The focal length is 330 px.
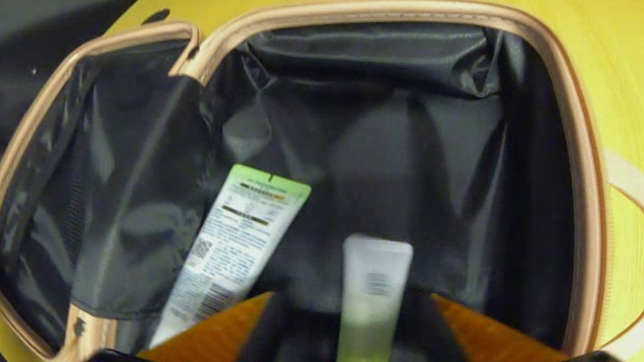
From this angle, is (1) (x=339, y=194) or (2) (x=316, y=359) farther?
(1) (x=339, y=194)

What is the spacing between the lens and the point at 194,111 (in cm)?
19.7

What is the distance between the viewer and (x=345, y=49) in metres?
0.196

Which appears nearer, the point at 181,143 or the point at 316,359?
the point at 316,359

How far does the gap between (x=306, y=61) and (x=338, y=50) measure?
2.6 cm

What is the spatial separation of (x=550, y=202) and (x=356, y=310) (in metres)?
0.115

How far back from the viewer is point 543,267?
12.1cm

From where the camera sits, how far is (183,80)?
189 mm

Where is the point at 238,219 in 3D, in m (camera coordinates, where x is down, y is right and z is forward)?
(0.027, -0.051, 0.195)

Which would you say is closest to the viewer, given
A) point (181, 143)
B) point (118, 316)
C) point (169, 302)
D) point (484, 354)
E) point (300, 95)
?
point (484, 354)

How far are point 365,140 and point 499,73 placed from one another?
103 millimetres

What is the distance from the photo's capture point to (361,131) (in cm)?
21.2

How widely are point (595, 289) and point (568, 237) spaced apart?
33 mm

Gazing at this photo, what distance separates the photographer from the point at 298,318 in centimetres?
17.1

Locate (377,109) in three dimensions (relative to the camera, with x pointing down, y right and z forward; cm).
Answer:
(-5.6, 3.8, 21.5)

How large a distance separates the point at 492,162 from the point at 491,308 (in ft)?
0.317

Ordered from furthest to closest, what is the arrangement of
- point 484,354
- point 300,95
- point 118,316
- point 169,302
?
point 300,95, point 169,302, point 118,316, point 484,354

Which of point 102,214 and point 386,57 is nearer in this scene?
point 102,214

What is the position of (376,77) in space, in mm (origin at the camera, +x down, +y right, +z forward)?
(-79, 36, 207)

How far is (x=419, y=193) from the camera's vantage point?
18.6 centimetres

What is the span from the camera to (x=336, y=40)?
7.70 inches

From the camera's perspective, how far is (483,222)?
0.539 ft

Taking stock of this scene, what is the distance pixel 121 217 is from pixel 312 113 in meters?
0.149
